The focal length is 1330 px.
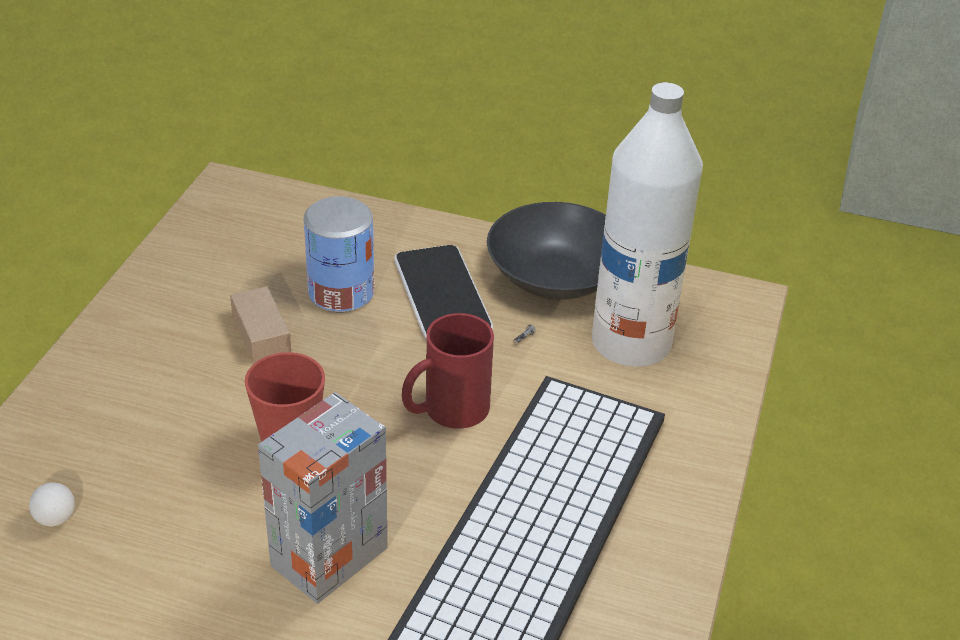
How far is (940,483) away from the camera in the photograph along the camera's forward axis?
2532 millimetres

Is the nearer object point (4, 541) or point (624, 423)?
point (4, 541)

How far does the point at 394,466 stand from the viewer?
1298 mm

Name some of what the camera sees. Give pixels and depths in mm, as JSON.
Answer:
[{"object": "keyboard", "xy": [535, 521], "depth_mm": 1232}, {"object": "cup", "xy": [283, 387], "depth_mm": 1302}]

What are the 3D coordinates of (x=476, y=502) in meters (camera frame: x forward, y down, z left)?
(1.247, 0.171, 0.003)

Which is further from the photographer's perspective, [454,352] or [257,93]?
[257,93]

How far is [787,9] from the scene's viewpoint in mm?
3991

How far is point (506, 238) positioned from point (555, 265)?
0.213 ft

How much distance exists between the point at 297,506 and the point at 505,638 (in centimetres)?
20.9

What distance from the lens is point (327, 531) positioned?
1.12 metres

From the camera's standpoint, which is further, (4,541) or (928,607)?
(928,607)

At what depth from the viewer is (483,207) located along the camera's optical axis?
3.16m

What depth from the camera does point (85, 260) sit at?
2957 mm

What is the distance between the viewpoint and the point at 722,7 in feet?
13.08

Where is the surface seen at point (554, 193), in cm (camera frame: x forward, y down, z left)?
(321.8, -30.6, -18.0)

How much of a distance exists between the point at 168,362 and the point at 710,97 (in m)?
2.47

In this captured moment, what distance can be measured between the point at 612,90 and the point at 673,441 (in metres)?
2.38

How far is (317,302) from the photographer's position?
1468mm
